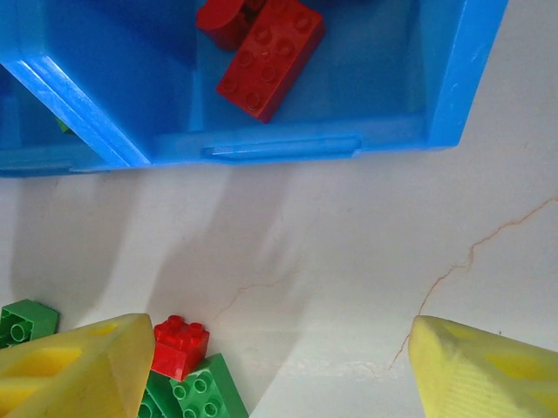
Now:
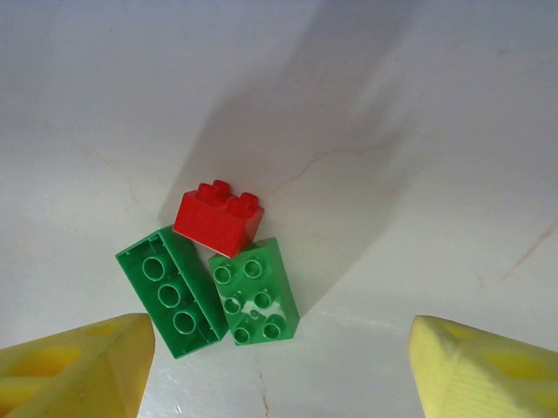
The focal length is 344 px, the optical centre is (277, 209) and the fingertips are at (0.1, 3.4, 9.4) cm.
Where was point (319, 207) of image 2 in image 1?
[248, 327]
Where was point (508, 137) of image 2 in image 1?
[366, 266]
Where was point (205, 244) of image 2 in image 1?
[161, 373]
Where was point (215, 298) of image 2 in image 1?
[178, 410]
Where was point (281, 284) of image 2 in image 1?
[227, 391]
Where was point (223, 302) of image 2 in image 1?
[183, 413]
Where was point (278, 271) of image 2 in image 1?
[224, 381]
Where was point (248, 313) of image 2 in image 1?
out of view
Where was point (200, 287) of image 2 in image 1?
[167, 403]
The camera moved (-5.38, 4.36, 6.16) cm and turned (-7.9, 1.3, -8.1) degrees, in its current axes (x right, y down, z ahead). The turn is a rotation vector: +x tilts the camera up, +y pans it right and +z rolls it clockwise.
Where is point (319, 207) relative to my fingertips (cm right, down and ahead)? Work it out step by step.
Same point in image 1: (248, 327)
Lens distortion: small
Without the rotation = (248, 327) rotated by (7.9, -1.3, 8.1) degrees = (229, 271)
Parallax in x = 229 - 319 = -90 px
Pixels from centre = 229 - 277 = -48 px
Depth = (focal length * move right - pixels from centre * move ahead) / parallax = (344 * (-5.38) - (-48) * 6.16) / (-90) = (-1850.72 - (-295.68)) / (-90) = -1555.04 / (-90) = 17.3 cm
Right of the camera = (x - centre x) * depth / focal length = (319 - 277) * 17.3 / 344 = 2.1 cm
Down from the camera = (y - centre y) * depth / focal length = (207 - 209) * 17.3 / 344 = -0.1 cm
From the fingertips = (right, down, depth) - fingertips = (2.1, -0.1, 17.3) - (0.1, 3.4, 9.4) = (2.0, -3.5, 7.9) cm
Would closing now pinch that exact spot? no
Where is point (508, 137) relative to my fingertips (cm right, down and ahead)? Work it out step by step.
Same point in image 1: (366, 266)
Lens distortion: small
Without the rotation = (366, 266) rotated by (7.9, -1.3, 8.1) degrees = (351, 229)
Parallax in x = 351 - 508 = -157 px
Pixels from centre = 351 - 277 = 74 px
Depth = (focal length * move right - pixels from centre * move ahead) / parallax = (344 * (-5.38) - 74 * 6.16) / (-157) = (-1850.72 - 455.84) / (-157) = -2306.56 / (-157) = 14.7 cm
Right of the camera = (x - centre x) * depth / focal length = (508 - 277) * 14.7 / 344 = 9.9 cm
Down from the camera = (y - centre y) * depth / focal length = (137 - 209) * 14.7 / 344 = -3.1 cm
From the fingertips = (right, down, depth) - fingertips = (9.9, -3.1, 14.7) - (0.1, 3.4, 9.4) = (9.8, -6.5, 5.3) cm
Would closing now pinch that exact spot? no
